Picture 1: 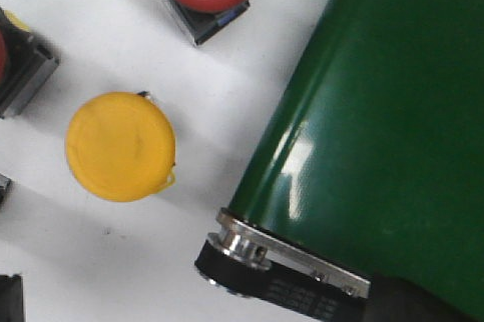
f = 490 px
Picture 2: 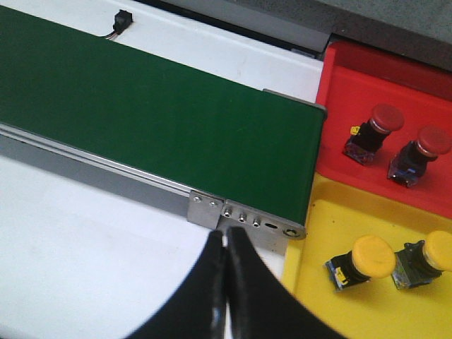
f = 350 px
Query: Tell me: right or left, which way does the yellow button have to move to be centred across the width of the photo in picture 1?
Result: right
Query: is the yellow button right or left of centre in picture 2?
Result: right
